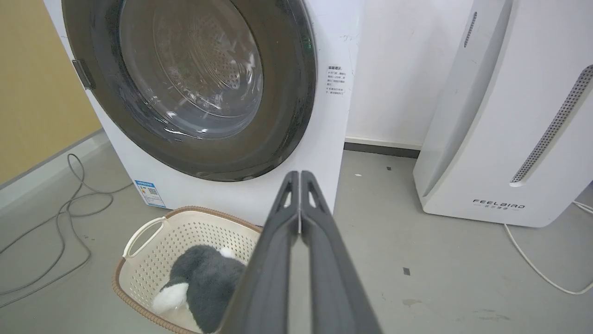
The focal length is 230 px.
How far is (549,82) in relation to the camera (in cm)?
42.7

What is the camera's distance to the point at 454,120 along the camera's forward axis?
58.9cm

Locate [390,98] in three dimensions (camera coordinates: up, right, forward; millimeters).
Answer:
(250, 363, 868)

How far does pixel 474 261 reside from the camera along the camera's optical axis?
0.614 metres

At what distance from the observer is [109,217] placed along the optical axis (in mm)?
748

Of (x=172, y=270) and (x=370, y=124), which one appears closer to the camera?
(x=172, y=270)

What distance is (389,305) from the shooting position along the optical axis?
535mm

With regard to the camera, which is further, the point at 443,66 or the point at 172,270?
the point at 443,66

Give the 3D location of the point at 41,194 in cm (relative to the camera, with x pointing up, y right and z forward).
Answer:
(-11.8, -99.3, 84.3)

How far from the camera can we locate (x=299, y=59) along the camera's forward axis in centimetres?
33.6

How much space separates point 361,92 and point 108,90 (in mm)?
778

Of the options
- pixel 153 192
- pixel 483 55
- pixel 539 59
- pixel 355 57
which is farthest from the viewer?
pixel 153 192

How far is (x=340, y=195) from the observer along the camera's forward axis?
82.5 cm

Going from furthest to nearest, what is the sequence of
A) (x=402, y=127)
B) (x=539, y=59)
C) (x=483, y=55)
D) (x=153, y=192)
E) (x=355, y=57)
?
(x=402, y=127)
(x=153, y=192)
(x=483, y=55)
(x=539, y=59)
(x=355, y=57)

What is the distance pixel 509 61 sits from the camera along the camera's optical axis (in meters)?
0.429

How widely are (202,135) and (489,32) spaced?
2.155 feet

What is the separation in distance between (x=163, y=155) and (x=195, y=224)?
0.637 ft

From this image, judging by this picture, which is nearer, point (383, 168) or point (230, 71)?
point (230, 71)

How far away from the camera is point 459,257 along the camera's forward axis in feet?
2.054

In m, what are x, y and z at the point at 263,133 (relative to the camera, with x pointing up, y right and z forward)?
(0.058, -0.061, 0.439)

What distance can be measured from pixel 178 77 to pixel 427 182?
2.490 feet

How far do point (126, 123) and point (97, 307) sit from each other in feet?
1.466

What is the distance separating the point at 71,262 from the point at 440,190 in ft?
3.562
